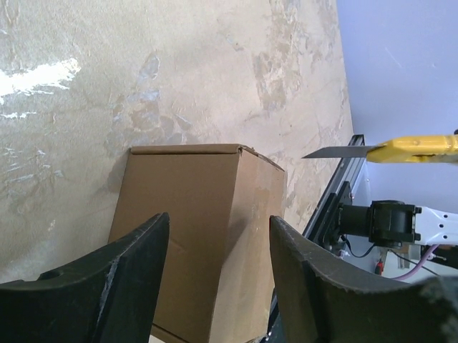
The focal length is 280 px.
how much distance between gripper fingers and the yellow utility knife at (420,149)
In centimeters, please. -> Roughly 10.1 centimeters.
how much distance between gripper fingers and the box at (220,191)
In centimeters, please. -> Roughly 1.6 centimeters.
